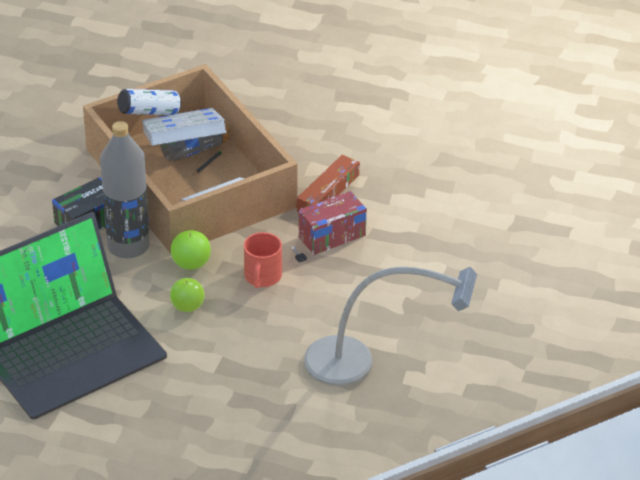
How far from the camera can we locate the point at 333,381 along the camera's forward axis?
3759 mm

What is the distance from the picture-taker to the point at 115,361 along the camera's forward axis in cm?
379.6

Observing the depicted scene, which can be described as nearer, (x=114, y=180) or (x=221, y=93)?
(x=114, y=180)

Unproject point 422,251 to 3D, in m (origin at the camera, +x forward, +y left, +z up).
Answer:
(4.061, -0.212, -0.024)

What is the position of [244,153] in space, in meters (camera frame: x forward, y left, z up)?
(4.279, 0.164, 0.188)

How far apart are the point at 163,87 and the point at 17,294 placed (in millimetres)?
692

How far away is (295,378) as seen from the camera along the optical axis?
378.5cm

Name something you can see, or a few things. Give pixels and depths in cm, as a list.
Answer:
- laptop [65, 320]: 387.7 cm

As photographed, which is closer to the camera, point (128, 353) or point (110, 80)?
point (128, 353)

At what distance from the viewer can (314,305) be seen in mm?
3937

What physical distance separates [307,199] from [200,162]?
28.5 cm

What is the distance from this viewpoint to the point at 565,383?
3.783 m

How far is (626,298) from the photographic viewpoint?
396.3 centimetres

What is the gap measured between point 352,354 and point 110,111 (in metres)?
0.843

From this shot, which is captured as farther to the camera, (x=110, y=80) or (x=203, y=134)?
(x=110, y=80)

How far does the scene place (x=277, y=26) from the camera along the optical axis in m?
4.648

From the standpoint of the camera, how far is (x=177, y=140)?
404.4cm

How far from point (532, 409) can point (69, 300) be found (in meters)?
0.932
